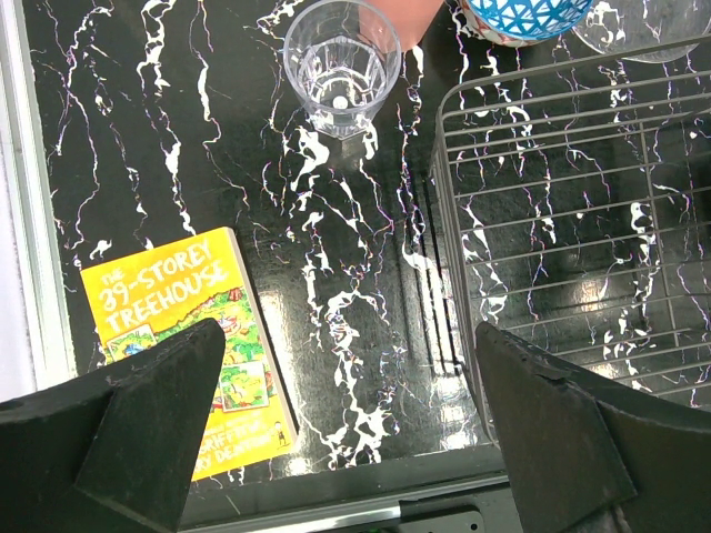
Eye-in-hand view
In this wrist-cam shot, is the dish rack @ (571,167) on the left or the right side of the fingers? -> Right.
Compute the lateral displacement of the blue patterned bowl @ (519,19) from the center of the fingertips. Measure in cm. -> 13.1 centimeters to the right.
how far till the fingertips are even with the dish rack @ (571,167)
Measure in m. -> 0.255 meters.
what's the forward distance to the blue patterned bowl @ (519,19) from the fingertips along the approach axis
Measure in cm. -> 29.9 centimeters.
